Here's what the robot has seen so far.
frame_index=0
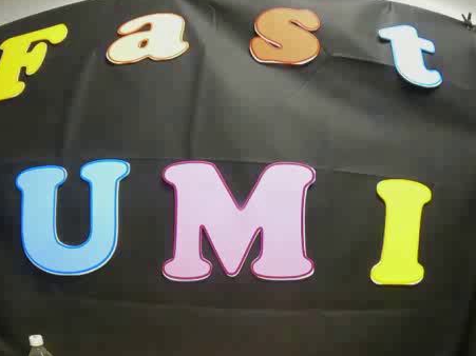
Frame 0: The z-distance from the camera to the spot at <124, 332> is 74 cm.
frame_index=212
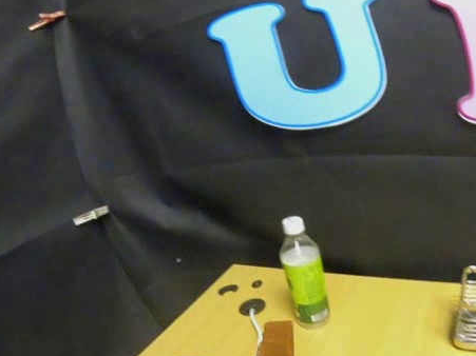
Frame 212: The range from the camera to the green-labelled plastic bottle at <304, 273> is 49 cm.
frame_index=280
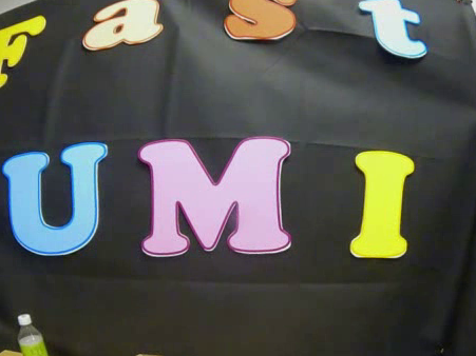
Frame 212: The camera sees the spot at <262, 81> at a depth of 66 cm.
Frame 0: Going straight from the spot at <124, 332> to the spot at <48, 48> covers 103 cm.
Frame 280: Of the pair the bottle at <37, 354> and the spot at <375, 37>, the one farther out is the spot at <375, 37>.
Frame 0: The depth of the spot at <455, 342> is 73 cm.
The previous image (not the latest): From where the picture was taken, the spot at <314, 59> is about 59 cm away.
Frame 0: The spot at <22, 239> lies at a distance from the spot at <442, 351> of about 123 cm.
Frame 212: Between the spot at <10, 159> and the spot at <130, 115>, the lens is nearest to the spot at <10, 159>.
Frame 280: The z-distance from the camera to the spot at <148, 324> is 78 cm.
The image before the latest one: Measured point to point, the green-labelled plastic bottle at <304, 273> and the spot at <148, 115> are 57 cm apart.
